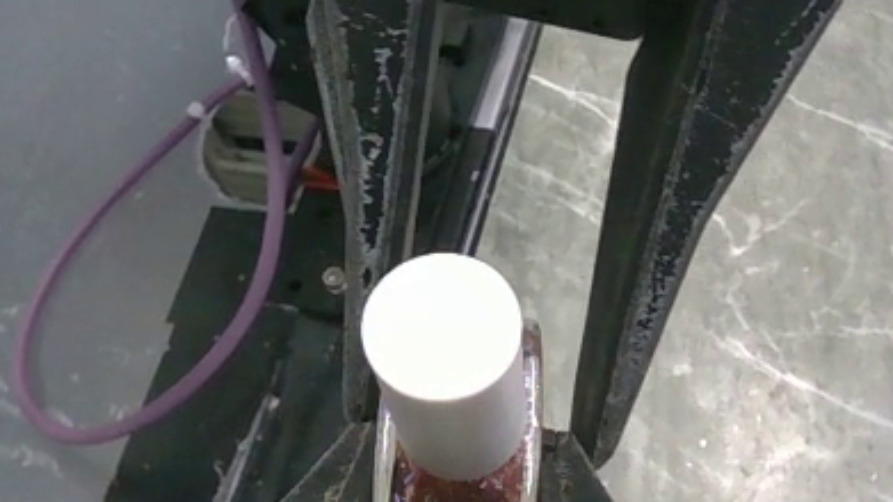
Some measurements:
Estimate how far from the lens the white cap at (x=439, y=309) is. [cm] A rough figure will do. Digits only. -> 10
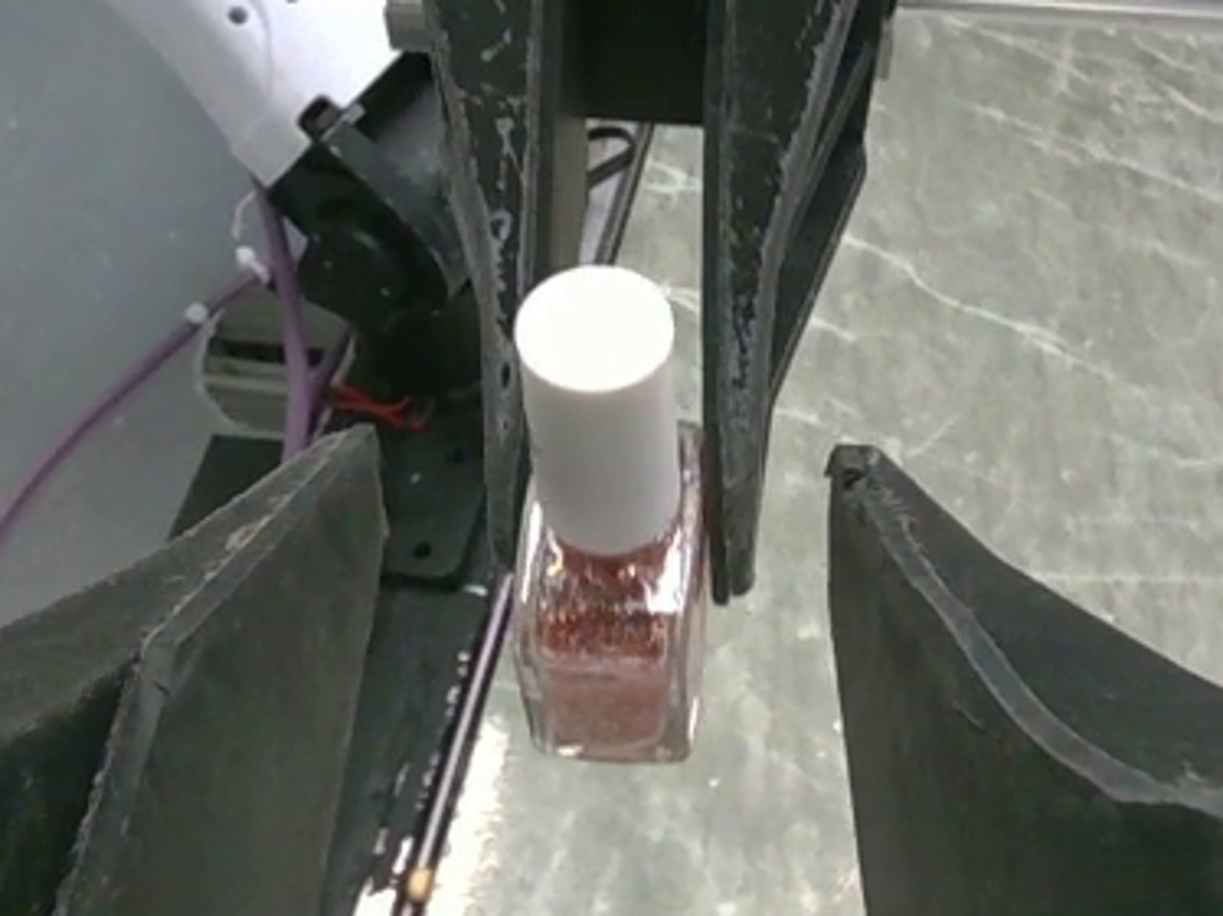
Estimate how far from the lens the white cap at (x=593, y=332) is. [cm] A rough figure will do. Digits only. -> 14
